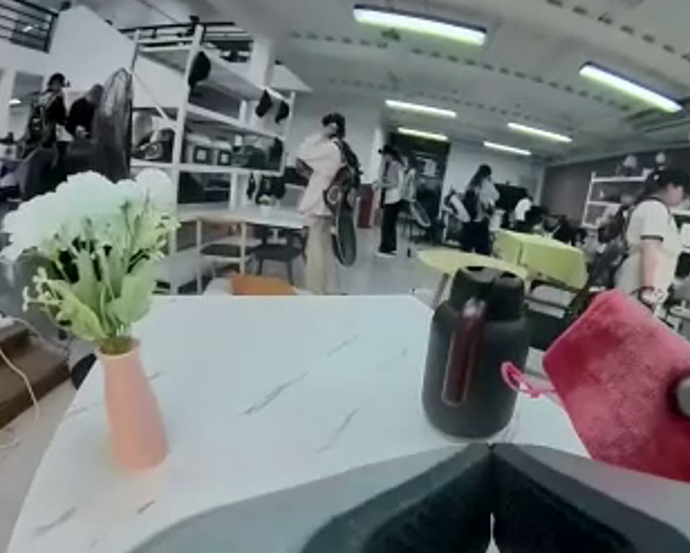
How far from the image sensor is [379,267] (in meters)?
4.382

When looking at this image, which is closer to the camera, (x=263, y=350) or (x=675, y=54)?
(x=263, y=350)

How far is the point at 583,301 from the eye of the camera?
1343 mm

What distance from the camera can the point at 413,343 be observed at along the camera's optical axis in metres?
0.694

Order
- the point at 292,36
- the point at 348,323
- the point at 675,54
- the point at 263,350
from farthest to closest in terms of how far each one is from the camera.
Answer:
the point at 292,36
the point at 675,54
the point at 348,323
the point at 263,350

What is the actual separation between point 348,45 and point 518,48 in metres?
2.360

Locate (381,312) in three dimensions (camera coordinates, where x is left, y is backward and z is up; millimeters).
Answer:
(-89, -854, -89)

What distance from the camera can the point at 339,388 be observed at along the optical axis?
526 mm

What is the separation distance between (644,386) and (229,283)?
7.771ft

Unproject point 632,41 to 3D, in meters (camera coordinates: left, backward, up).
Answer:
(-2.317, -1.880, 2.217)

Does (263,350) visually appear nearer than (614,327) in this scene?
No

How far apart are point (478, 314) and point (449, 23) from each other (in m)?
3.163

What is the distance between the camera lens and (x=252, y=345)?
64.8 cm

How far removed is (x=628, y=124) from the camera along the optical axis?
11.518 feet

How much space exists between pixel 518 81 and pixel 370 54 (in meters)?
2.104

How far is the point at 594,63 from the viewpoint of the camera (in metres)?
2.209

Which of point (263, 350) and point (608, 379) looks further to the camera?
point (263, 350)

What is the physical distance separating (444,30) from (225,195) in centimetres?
341.2

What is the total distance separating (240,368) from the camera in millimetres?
569

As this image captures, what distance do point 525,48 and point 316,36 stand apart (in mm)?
2787

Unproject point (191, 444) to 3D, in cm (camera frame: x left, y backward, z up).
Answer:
(19.1, -39.7, -19.1)

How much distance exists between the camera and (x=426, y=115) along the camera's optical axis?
5.334 meters

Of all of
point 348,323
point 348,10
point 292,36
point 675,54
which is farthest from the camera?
point 292,36
